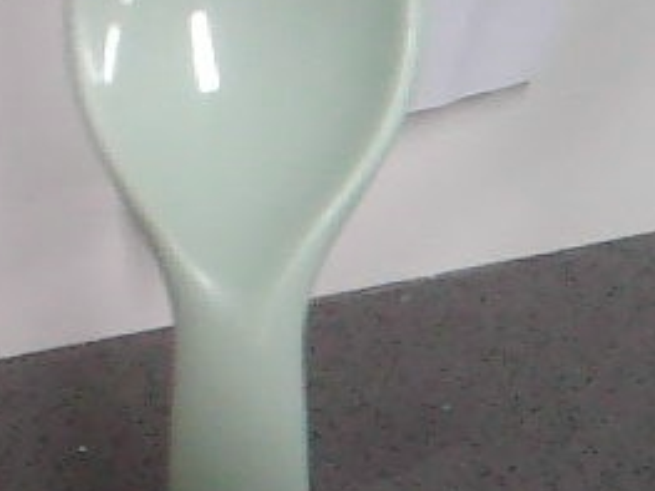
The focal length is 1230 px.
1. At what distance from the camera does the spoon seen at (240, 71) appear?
13 centimetres
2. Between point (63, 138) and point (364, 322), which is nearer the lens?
point (63, 138)
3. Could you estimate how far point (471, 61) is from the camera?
54 centimetres
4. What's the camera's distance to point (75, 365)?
56 centimetres
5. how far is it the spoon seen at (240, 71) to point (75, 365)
45 centimetres
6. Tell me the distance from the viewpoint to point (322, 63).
13 centimetres
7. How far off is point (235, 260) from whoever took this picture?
12 centimetres
